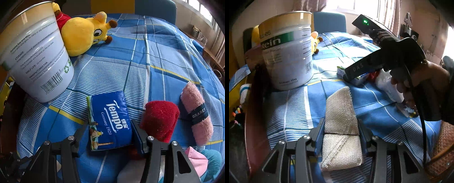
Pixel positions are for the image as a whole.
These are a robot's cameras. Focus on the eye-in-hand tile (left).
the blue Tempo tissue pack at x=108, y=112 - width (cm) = 4.7
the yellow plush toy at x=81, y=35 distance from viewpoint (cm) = 13.5
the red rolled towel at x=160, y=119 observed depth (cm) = 7.9
